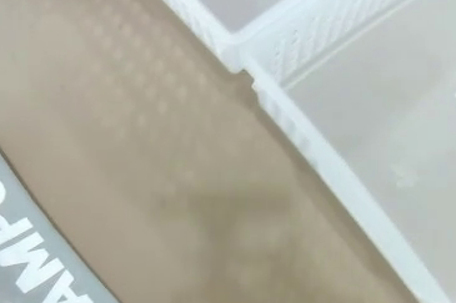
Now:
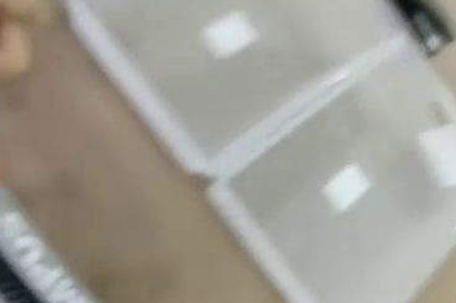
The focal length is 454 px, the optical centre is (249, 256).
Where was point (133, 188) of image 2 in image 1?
[145, 104]
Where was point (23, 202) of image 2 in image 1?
[1, 136]
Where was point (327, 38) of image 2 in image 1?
out of view
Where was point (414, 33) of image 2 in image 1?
out of view
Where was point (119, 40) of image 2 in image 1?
out of view
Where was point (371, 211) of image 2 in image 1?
out of view
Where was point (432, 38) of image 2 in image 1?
out of view
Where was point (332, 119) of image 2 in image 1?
[452, 1]
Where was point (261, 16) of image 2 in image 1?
out of view
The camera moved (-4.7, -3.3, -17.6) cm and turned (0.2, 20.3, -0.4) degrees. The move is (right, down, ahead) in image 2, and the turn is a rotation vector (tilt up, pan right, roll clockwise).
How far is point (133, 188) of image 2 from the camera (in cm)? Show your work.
Match in image 1: (145, 104)
Lens distortion: too large to triangulate
Depth ≈ 40.7 cm
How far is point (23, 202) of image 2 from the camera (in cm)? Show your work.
Match in image 1: (1, 136)
Lens distortion: too large to triangulate
Depth ≈ 36.8 cm
